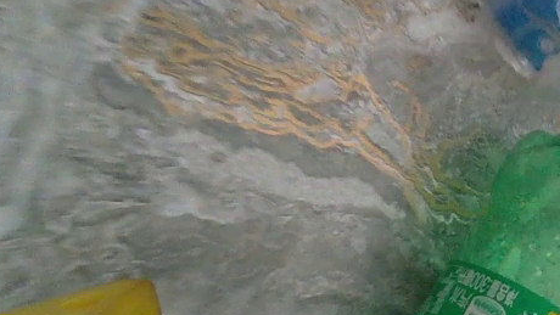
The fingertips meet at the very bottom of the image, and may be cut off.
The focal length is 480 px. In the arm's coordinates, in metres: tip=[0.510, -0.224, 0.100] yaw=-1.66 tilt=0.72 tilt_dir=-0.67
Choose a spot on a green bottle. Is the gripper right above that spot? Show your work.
Green bottle: pixel (530, 282)
Where the gripper would land: (263, 257)
Offset right in the picture: about 0.070 m
Offset up in the picture: about -0.005 m
Picture right, in the arm's axes = (cos(yaw), sin(yaw)) = (cos(-1.66), sin(-1.66)) = (-0.089, -0.996)
Picture up, in the arm's axes = (-sin(yaw), cos(yaw)) = (0.996, -0.089)
Move = offset right * picture right + offset up * picture up = 0.070 * (-0.089, -0.996) + (-0.005) * (0.996, -0.089) = (-0.011, -0.069) m
New position = tip + move = (0.510, -0.224) + (-0.011, -0.069) = (0.499, -0.293) m
Distance to move = sqrt((-0.011)^2 + (-0.069)^2) = 0.070 m
Lined up (within 0.02 m)? 0.070 >= 0.02, so no
